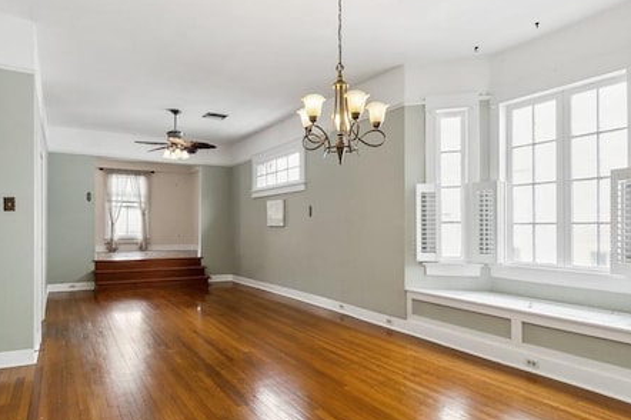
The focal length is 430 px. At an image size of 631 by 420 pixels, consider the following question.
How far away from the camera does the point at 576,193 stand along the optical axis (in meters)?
4.07

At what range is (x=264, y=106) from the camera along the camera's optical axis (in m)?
6.54

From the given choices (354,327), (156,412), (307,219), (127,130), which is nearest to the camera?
(156,412)

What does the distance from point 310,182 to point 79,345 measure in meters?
3.87

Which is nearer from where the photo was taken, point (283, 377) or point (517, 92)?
point (283, 377)

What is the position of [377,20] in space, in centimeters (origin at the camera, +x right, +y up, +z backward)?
(54, 169, -388)

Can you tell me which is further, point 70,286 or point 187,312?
point 70,286

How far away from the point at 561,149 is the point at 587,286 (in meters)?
1.28

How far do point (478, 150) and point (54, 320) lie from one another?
5547 mm

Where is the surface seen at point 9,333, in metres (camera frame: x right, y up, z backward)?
(-2.64, -1.07, -3.49)

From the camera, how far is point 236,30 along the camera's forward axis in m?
3.98

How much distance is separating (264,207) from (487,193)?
4469mm

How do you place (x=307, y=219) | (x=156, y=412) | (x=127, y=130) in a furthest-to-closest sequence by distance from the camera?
(x=127, y=130) > (x=307, y=219) > (x=156, y=412)

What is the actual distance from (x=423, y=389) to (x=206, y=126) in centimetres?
606

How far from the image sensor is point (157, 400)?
2895 millimetres

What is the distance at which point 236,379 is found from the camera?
11.0 ft

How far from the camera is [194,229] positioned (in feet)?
40.8

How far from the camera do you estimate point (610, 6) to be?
3.75m

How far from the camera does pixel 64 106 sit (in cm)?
632

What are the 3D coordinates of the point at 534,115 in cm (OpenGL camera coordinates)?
(218, 95, -443)

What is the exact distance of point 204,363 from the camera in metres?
3.70

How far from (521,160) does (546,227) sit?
725mm

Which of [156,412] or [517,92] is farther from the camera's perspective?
[517,92]
